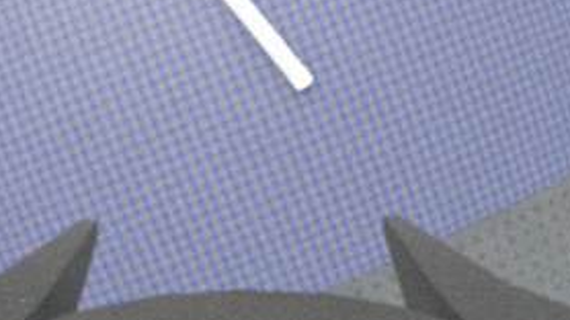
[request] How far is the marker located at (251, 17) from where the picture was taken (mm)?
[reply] roughly 397 millimetres
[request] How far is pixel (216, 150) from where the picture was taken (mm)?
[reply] roughly 413 millimetres
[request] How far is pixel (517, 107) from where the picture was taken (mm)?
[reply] roughly 440 millimetres
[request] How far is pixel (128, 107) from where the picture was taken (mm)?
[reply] roughly 403 millimetres
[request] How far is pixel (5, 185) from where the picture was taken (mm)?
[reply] roughly 396 millimetres
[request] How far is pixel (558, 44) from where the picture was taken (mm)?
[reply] roughly 441 millimetres
